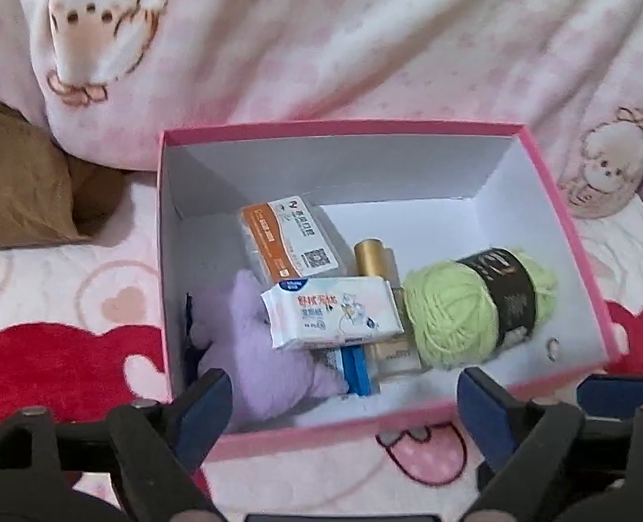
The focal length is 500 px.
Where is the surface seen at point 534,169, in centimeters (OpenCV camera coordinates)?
(17.0, -7.4, 37.1)

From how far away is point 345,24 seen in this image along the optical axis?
13.16 inches

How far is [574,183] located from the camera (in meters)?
0.444

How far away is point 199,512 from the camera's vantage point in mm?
64

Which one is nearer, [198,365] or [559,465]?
[559,465]

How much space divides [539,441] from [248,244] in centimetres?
30.5

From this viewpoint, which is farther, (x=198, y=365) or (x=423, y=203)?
(x=423, y=203)

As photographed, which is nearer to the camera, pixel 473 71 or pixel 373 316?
pixel 373 316

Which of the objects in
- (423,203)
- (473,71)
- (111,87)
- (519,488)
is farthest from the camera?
(423,203)

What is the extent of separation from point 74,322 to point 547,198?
1.227 feet

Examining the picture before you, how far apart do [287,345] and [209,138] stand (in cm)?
14.9

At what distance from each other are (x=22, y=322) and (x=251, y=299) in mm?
183

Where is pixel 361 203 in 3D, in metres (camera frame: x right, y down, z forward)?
(0.036, -0.052, 0.444)

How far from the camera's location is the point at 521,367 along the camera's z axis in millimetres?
380

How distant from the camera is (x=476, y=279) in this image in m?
0.337

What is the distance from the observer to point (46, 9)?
0.882ft

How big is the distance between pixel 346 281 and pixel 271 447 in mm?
121

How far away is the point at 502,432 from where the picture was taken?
10.6 centimetres

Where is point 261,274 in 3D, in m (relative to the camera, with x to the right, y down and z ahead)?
(-0.043, 0.009, 0.356)

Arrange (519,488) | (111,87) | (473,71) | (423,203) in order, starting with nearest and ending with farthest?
1. (519,488)
2. (111,87)
3. (473,71)
4. (423,203)

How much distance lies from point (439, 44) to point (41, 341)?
0.377m

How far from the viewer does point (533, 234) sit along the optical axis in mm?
381

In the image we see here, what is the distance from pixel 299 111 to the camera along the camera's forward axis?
1.201ft
